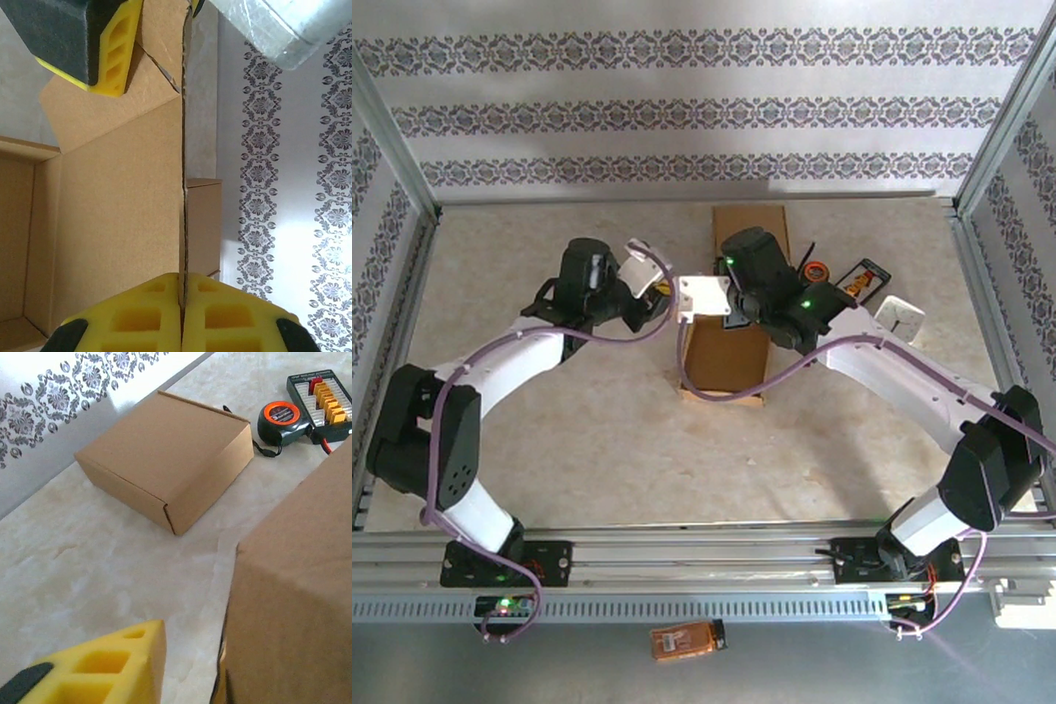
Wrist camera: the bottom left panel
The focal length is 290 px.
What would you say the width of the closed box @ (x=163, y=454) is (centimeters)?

16 centimeters or so.

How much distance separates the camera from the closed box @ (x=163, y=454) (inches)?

Looks like 13 inches.

